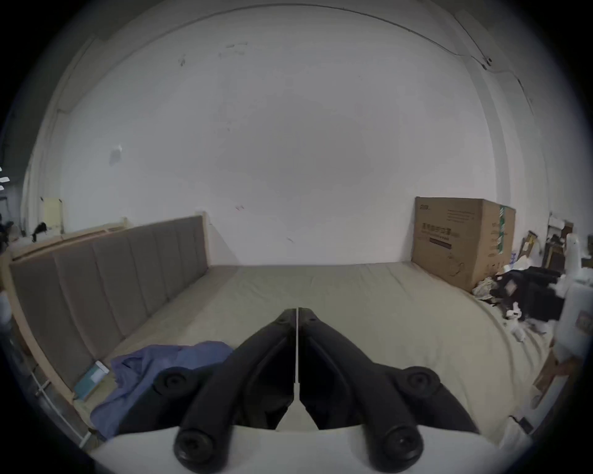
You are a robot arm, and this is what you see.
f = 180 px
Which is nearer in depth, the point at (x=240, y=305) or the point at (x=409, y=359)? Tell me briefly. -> I'd say the point at (x=409, y=359).
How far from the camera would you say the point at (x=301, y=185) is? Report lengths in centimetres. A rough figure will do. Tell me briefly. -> I'd estimate 108 centimeters.
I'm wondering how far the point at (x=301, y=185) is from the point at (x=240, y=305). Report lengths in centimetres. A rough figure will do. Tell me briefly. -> My estimate is 78 centimeters.
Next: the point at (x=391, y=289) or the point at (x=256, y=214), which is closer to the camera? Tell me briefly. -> Pretty sure it's the point at (x=391, y=289).
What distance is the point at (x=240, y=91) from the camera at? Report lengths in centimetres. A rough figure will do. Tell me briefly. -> It's roughly 93 centimeters from the lens.
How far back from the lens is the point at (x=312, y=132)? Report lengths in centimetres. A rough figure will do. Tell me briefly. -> 100 centimeters.
